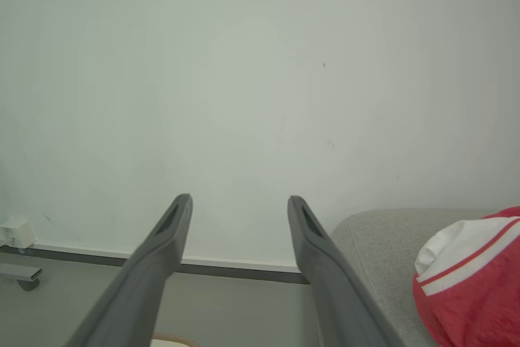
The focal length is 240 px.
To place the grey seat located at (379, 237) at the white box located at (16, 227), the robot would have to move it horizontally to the left in the image.
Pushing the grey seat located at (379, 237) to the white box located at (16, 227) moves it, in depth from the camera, farther
